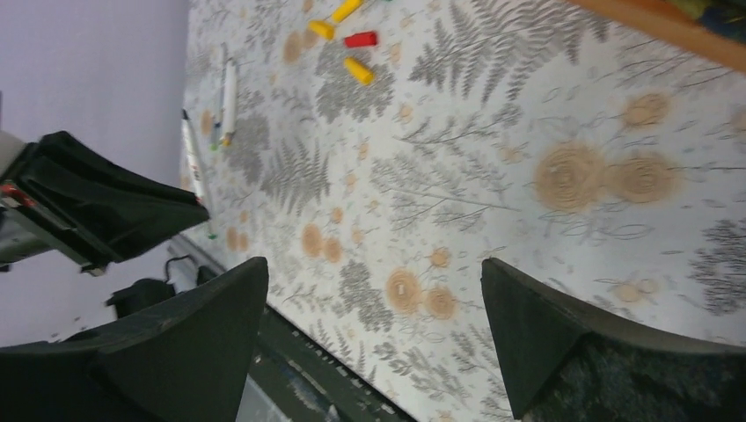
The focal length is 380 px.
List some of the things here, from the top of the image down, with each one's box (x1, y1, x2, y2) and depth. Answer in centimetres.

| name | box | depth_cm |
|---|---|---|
| yellow block | [308, 20, 335, 40] | 40.8 |
| red block | [344, 31, 377, 47] | 36.6 |
| yellow block | [344, 57, 375, 85] | 36.6 |
| white marker | [222, 58, 238, 146] | 57.5 |

